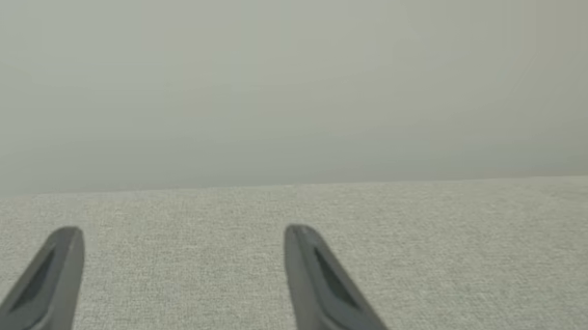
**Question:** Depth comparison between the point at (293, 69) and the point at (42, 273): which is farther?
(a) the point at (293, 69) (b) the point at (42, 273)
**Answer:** a

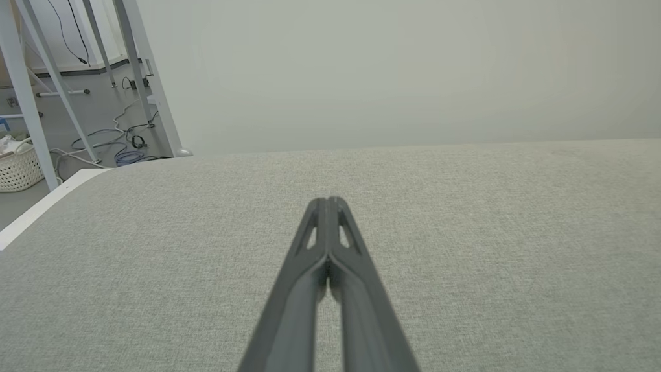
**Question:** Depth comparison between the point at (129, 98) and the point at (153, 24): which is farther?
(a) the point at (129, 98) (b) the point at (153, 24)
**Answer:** a

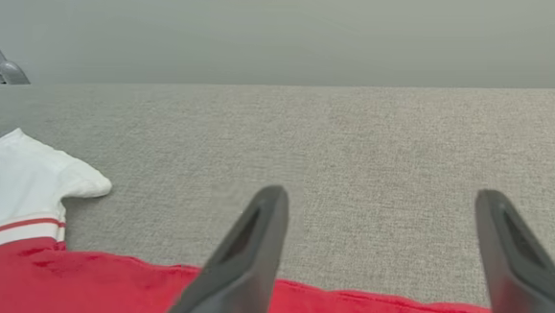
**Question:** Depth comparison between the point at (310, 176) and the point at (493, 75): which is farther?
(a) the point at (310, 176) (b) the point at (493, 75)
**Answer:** b

